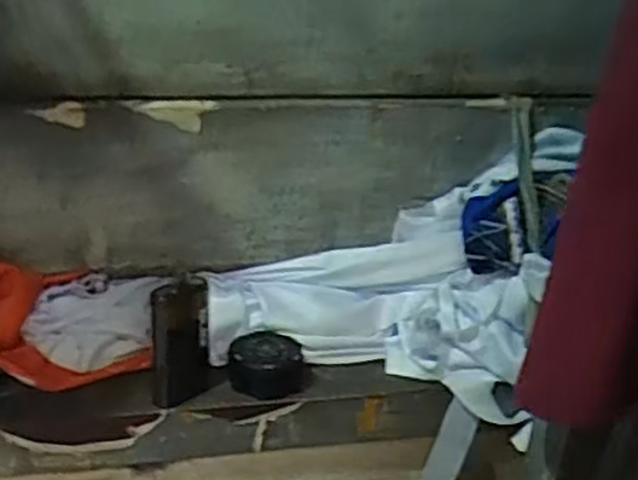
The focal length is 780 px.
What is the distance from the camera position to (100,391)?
0.572 m

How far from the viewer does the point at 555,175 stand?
601 millimetres

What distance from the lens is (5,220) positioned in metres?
0.559

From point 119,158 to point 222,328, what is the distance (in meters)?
0.153

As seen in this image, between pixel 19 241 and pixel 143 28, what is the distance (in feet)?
0.591

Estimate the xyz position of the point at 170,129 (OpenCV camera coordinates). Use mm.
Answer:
(-104, -76, 549)

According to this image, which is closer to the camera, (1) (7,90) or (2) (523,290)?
(1) (7,90)

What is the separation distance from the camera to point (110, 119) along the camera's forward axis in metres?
0.535

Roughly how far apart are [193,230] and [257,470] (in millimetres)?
195

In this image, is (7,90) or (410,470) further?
(410,470)

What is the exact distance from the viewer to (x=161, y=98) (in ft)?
1.795

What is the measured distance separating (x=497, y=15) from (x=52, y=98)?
1.074 feet

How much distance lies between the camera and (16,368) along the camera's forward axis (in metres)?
0.554

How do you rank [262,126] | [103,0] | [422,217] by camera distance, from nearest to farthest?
1. [103,0]
2. [262,126]
3. [422,217]

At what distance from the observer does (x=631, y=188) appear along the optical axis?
487 mm

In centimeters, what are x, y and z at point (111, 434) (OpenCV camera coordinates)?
(-14.9, 13.9, 54.6)

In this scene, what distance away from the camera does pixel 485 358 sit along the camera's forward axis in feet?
2.025

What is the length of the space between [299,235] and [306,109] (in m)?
0.107

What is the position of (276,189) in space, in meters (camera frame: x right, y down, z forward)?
(-0.033, -0.038, 0.600)

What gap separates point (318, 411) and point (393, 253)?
0.464 feet

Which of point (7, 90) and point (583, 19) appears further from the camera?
point (583, 19)

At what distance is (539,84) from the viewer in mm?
627

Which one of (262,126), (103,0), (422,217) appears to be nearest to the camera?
(103,0)
